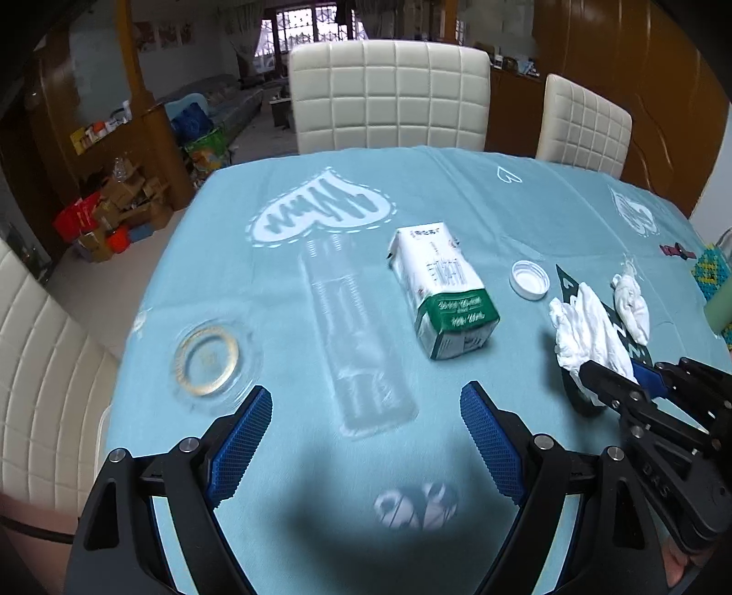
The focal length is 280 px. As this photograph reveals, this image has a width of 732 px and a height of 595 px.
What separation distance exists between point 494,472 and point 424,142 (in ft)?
1.895

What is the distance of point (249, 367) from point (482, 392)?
0.527 ft

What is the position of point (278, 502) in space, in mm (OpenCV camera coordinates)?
(-54, 118, 138)

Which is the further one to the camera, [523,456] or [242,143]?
[242,143]

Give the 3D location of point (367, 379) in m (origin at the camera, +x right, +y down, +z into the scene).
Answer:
(0.000, 0.041, 0.165)

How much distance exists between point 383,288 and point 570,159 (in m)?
0.724

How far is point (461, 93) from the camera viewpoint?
0.403m

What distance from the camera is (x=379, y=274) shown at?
0.240 metres

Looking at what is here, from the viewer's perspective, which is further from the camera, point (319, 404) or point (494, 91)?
point (494, 91)

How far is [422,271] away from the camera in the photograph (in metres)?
0.187

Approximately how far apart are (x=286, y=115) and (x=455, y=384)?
3193mm

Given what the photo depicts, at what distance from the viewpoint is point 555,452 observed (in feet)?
0.203

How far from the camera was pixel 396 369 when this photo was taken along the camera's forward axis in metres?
0.172

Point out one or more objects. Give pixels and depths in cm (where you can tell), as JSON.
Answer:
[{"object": "milk carton", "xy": [442, 291], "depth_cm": 17.7}, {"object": "clear plastic tray", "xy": [352, 339]}]

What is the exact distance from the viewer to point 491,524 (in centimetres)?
12.4

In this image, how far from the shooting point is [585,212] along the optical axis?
0.316 m

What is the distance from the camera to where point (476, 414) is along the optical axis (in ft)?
0.316
